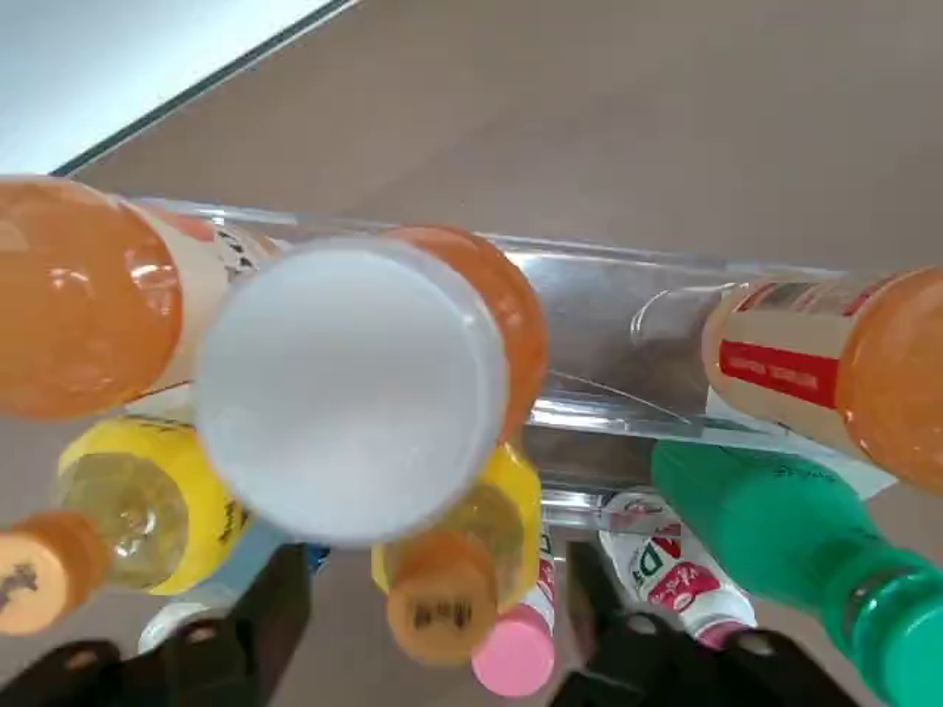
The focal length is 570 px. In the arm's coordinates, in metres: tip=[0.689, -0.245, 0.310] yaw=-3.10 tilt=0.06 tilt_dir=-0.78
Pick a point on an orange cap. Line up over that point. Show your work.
Orange cap: at (53, 556)
Where the gripper would land: (442, 555)
Gap right in the image ≈ -0.103 m
Gap up in the image ≈ 0.002 m
Image right, in the arm's axes = (cos(yaw), sin(yaw)) = (cos(-3.10), sin(-3.10)) = (-0.999, -0.042)
Image up, in the arm's axes = (-sin(yaw), cos(yaw)) = (0.042, -0.999)
Move = gap right * image right + gap up * image up = -0.103 * (-0.999, -0.042) + 0.002 * (0.042, -0.999) = (0.103, 0.002) m
Target = tip + move = (0.689, -0.245) + (0.103, 0.002) = (0.792, -0.243) m
Length of the move = sqrt(0.103^2 + 0.002^2) = 0.103 m
Lined up to begin with (within 0.02 m)? 0.103 >= 0.02, so no
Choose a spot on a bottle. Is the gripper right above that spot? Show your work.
Bottle: at (790, 530)
Where the gripper would land: (442, 555)
Gap right in the image ≈ 0.131 m
Gap up in the image ≈ -0.021 m, ignoring height (the point only appears above the landing spot because of the viewpoint)
Image right, in the arm's axes = (cos(yaw), sin(yaw)) = (cos(-3.10), sin(-3.10)) = (-0.999, -0.042)
Image up, in the arm's axes = (-sin(yaw), cos(yaw)) = (0.042, -0.999)
Move = gap right * image right + gap up * image up = 0.131 * (-0.999, -0.042) + (-0.021) * (0.042, -0.999) = (-0.132, 0.015) m
Target = tip + move = (0.689, -0.245) + (-0.132, 0.015) = (0.557, -0.230) m
Length of the move = sqrt((-0.132)^2 + 0.015^2) = 0.133 m
Lined up (within 0.02 m)? 0.133 >= 0.02, so no
